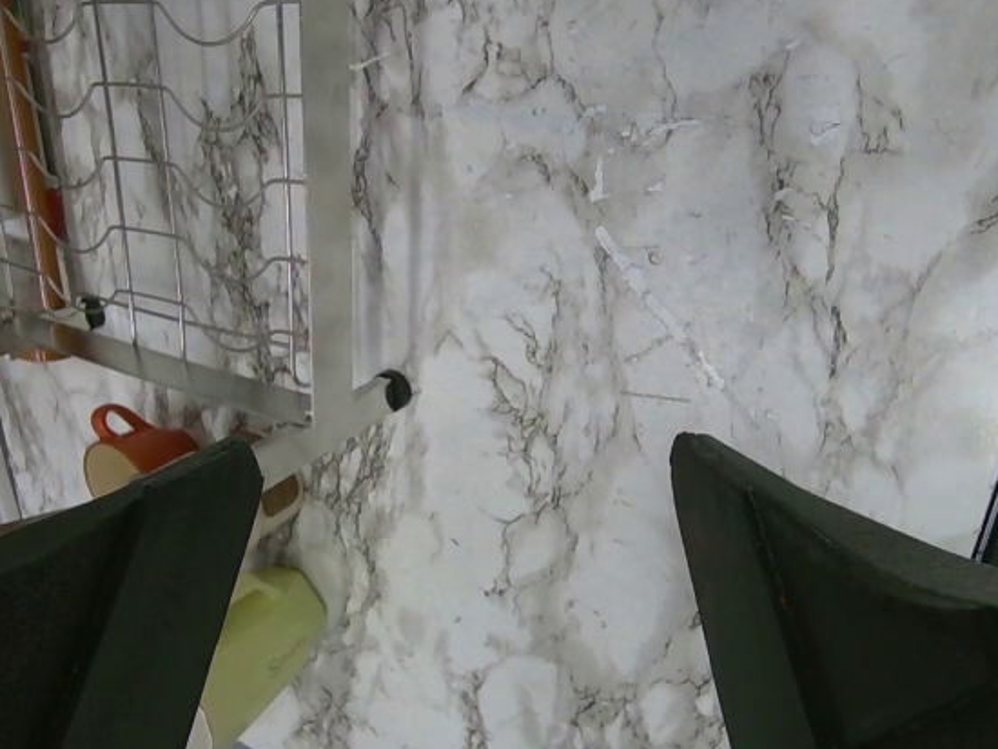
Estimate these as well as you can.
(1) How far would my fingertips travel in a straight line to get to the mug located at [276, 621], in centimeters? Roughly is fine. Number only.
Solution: 35
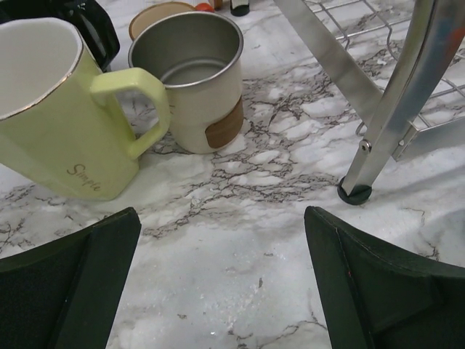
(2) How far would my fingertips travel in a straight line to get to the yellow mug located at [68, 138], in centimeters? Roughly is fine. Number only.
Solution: 9
